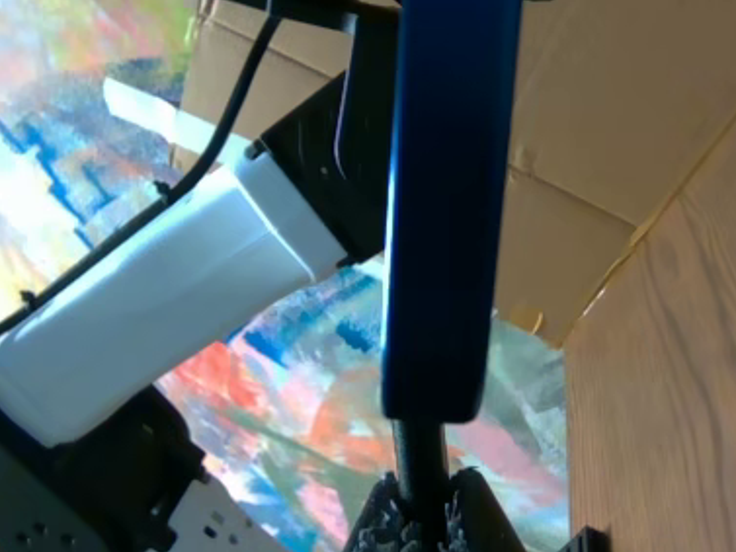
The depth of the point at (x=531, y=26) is 68.2 centimetres.
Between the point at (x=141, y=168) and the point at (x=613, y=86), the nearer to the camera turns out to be the point at (x=613, y=86).
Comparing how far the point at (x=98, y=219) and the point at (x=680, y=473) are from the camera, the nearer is the point at (x=680, y=473).
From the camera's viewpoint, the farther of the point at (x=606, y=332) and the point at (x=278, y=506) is the point at (x=278, y=506).
